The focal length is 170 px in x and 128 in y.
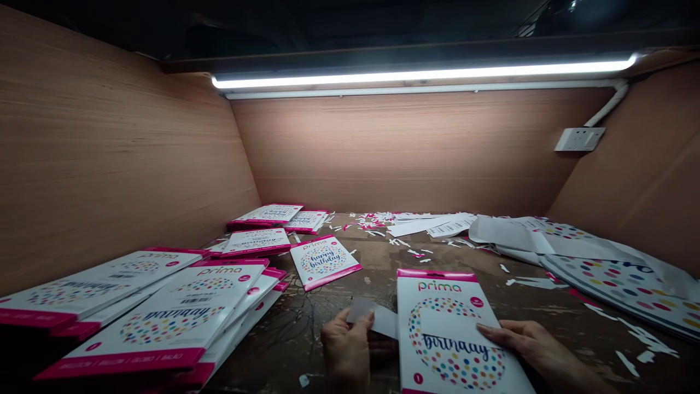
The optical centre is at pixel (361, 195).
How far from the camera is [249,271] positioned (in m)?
0.326

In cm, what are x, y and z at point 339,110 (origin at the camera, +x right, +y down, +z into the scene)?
(-7.2, -37.3, 56.6)

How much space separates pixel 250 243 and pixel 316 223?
245mm

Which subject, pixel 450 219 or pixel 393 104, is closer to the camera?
pixel 393 104

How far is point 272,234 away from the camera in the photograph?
51.0 cm

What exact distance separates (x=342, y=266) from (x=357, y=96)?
656 mm

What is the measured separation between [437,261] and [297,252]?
14.86 inches

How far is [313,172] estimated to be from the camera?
0.691 meters

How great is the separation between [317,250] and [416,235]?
0.318m

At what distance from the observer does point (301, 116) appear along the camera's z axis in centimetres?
58.5

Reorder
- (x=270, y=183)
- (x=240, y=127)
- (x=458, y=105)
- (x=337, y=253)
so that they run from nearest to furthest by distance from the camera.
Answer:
1. (x=337, y=253)
2. (x=458, y=105)
3. (x=240, y=127)
4. (x=270, y=183)

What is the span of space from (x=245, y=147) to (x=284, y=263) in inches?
22.42

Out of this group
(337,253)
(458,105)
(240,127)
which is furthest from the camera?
(240,127)

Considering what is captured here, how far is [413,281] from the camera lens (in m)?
0.315

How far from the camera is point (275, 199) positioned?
2.507 feet

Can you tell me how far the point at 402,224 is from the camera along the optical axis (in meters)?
0.640

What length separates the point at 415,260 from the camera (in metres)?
0.446

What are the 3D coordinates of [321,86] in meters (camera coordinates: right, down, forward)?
(-0.116, -0.430, 0.509)

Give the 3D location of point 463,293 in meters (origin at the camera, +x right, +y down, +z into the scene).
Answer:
(0.172, 0.218, 0.289)

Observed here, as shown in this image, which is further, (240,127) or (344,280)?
(240,127)

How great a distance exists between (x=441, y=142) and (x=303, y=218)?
2.035 feet

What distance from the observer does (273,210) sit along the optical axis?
664mm

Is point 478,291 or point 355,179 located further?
point 355,179
